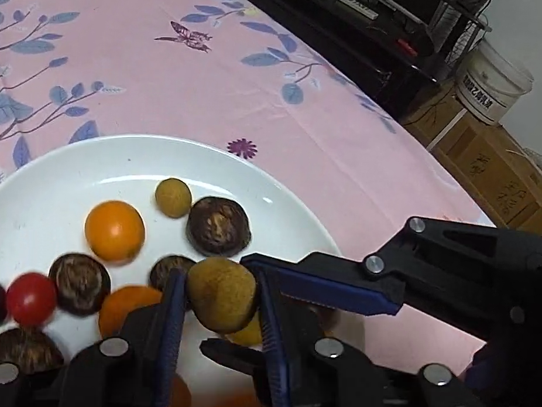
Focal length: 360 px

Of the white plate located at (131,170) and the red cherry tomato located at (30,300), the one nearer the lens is the red cherry tomato.
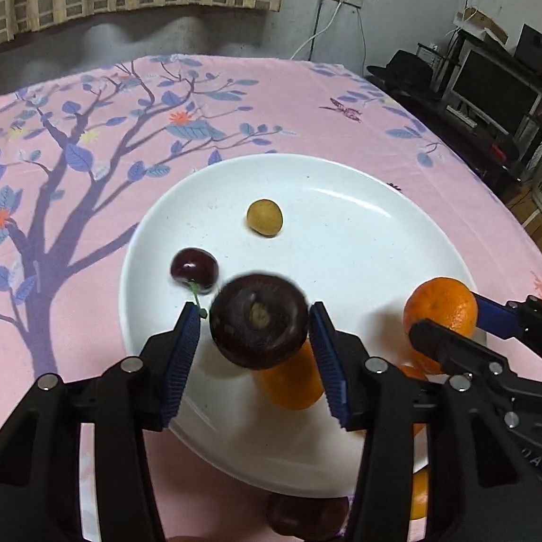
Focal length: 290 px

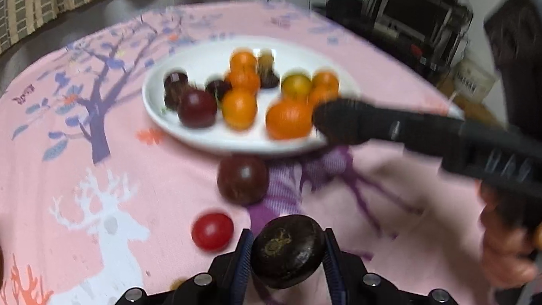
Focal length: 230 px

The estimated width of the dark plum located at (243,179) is 1.5 inches.
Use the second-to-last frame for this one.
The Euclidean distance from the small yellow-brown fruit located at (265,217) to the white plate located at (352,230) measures 3.3 inches.
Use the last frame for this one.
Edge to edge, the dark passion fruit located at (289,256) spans 1.7 inches.
